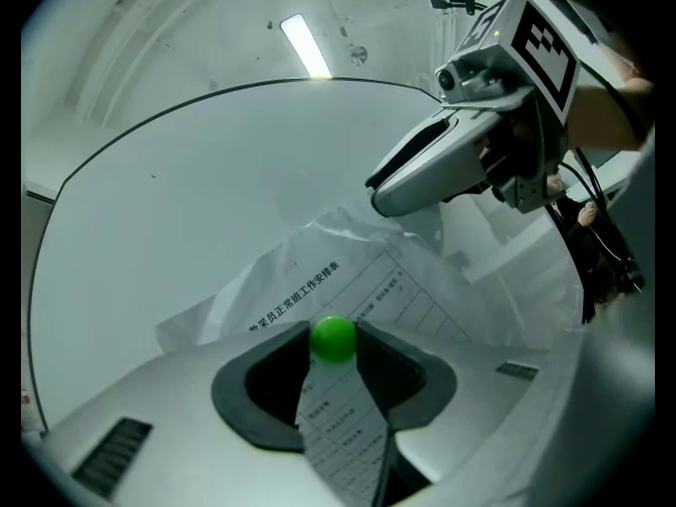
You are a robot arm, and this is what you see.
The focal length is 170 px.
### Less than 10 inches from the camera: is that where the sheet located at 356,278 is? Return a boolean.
true

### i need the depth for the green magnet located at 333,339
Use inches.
4.4 inches.

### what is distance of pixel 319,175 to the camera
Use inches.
Estimated at 6.3 inches.

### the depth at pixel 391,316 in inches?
Roughly 4.6 inches.

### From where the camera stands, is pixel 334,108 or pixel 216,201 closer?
Pixel 216,201.

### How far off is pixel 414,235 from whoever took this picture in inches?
About 5.9 inches from the camera.

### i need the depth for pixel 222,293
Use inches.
About 4.1 inches.

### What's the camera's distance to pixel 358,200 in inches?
Looks like 6.1 inches.

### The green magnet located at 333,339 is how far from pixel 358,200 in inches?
~4.8 inches

